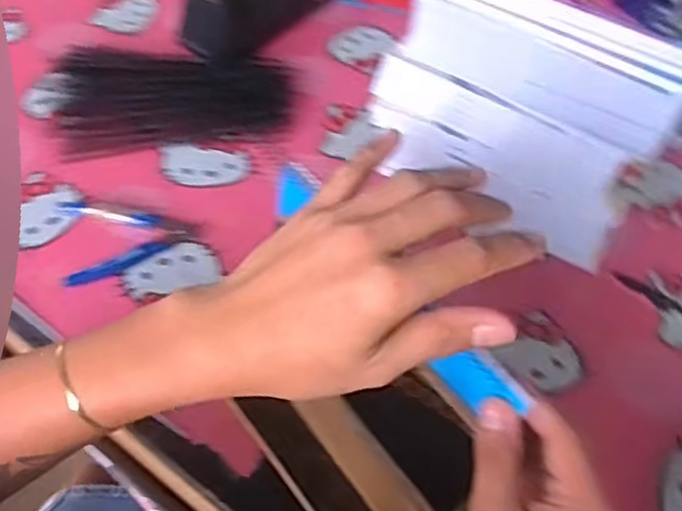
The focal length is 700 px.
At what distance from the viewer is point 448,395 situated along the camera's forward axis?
412mm

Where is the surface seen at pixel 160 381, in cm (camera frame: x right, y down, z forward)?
(-8.0, 5.6, 30.3)

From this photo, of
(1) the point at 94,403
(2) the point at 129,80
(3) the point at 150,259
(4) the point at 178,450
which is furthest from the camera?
(2) the point at 129,80

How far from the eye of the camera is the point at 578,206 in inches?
23.93

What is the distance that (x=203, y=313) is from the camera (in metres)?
0.311

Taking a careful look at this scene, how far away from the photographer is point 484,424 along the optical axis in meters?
0.386

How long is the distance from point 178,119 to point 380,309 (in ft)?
1.472

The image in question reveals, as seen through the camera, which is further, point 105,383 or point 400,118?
point 400,118

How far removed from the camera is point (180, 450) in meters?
0.490

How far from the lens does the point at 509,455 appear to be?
377 millimetres

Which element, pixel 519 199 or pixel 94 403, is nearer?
pixel 94 403

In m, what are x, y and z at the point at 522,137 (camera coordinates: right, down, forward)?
(0.140, -0.095, 0.599)

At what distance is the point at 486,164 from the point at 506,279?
0.374ft

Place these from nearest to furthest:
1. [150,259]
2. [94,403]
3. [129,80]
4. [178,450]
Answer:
1. [94,403]
2. [178,450]
3. [150,259]
4. [129,80]

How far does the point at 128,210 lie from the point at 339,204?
329mm

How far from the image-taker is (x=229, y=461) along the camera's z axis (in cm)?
48.2

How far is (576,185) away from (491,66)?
0.378ft

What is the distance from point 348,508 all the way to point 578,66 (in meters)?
0.354

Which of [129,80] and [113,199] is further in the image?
[129,80]

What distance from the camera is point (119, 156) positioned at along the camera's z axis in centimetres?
64.3

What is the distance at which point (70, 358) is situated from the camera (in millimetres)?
308

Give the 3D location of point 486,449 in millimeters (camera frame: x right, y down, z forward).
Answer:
(71, 99, 381)

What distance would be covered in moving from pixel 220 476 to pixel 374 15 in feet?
1.894
